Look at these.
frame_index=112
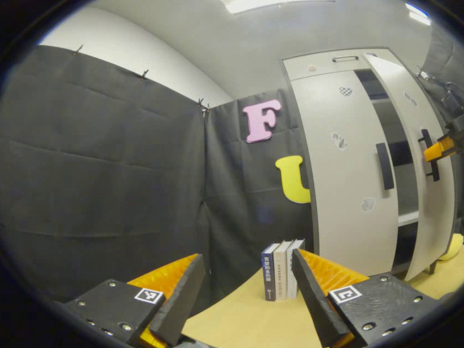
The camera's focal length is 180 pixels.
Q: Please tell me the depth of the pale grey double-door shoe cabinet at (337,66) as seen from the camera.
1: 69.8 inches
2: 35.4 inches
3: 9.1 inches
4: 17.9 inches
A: 4
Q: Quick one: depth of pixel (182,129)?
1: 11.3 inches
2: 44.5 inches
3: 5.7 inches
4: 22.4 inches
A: 2
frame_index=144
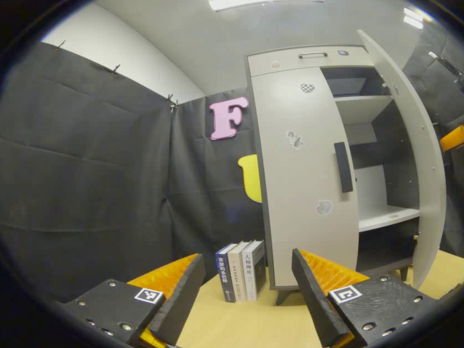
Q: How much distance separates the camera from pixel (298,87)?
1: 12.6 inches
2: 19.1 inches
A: 2
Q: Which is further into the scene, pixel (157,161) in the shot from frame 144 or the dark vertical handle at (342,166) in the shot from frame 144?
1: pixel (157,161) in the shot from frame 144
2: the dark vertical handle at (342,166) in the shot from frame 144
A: 1
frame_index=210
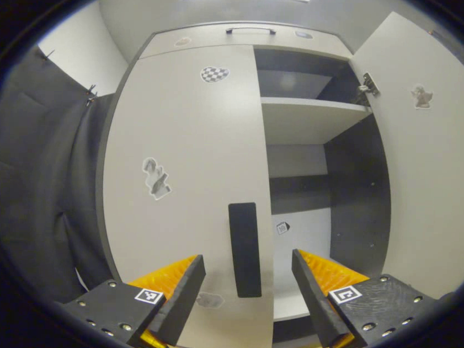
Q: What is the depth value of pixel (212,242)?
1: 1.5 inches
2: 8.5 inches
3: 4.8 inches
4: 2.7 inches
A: 2
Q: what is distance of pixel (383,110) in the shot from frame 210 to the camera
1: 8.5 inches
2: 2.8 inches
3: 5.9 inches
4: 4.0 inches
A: 1
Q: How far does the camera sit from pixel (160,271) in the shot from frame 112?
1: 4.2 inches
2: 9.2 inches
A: 1
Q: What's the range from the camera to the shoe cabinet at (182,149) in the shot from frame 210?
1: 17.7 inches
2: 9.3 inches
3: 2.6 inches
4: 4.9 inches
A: 2
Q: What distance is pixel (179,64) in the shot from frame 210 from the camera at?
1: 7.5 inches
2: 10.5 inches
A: 2
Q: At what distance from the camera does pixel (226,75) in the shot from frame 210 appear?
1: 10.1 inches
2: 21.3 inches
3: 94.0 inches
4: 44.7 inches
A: 1
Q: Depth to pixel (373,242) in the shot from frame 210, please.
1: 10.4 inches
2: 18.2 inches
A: 1
